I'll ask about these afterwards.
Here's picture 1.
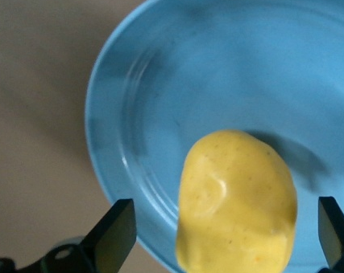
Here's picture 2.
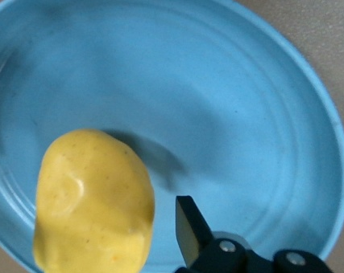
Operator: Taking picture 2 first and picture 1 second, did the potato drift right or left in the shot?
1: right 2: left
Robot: 1
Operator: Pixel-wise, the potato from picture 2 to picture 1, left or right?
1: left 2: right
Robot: 2
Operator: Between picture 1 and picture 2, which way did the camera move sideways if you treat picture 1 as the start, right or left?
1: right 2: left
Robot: 1
